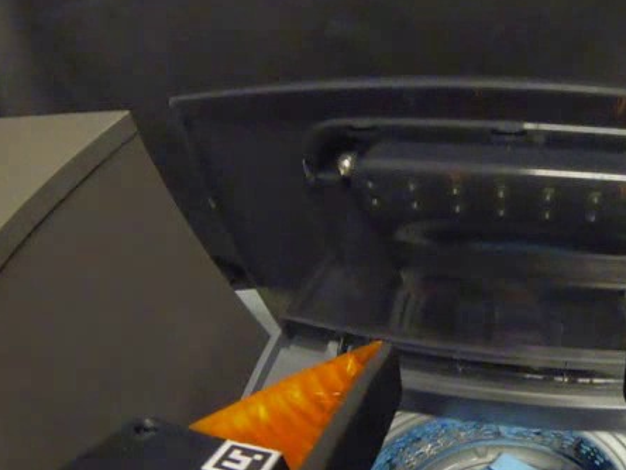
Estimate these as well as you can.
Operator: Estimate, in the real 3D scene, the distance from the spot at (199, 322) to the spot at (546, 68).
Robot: 22.2 inches.
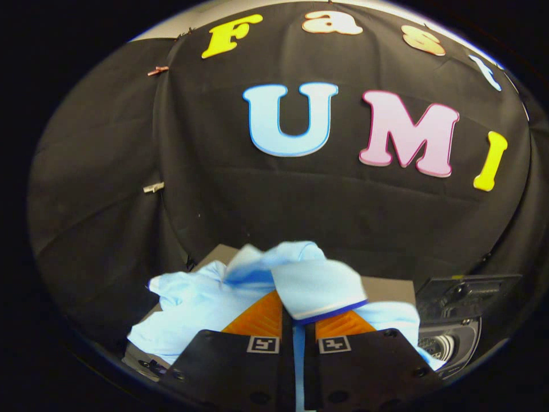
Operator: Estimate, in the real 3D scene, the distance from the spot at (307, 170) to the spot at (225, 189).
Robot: 13.9 inches.
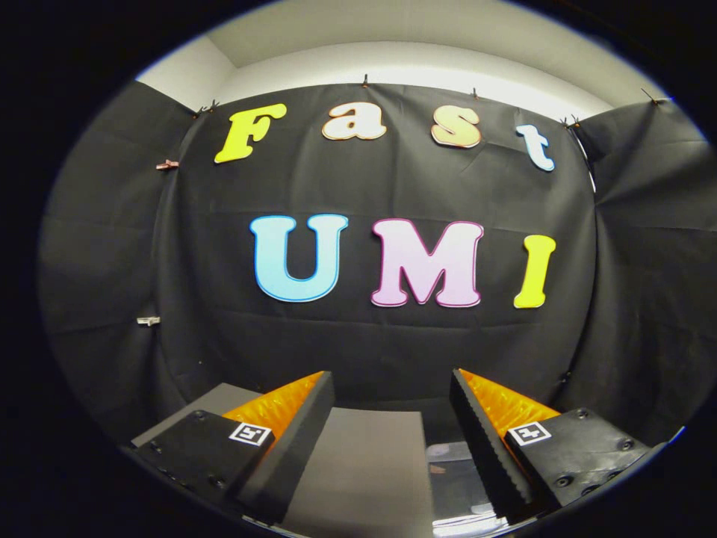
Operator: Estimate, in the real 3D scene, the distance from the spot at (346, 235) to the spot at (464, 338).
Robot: 21.4 inches.
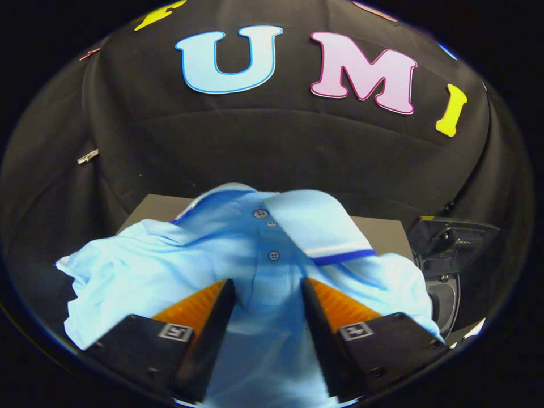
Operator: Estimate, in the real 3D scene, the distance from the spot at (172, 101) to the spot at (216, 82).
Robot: 6.5 inches.
